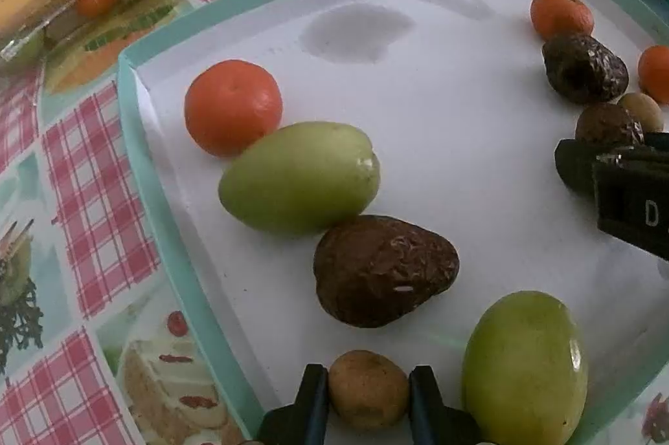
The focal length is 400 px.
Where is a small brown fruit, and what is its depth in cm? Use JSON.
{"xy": [368, 390], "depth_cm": 11.2}
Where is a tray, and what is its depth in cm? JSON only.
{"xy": [149, 128], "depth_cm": 14.9}
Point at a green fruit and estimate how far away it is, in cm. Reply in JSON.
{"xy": [525, 374], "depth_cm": 9.8}
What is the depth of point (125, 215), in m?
0.152
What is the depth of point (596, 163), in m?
0.080
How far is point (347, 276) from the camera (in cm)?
11.2
